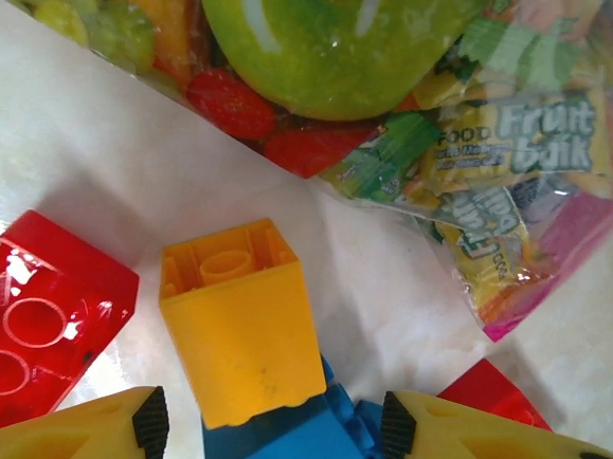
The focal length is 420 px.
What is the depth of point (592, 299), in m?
0.159
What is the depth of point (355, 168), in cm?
9.2
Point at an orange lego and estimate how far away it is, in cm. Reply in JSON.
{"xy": [234, 298], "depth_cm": 9.0}
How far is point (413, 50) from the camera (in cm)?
6.6
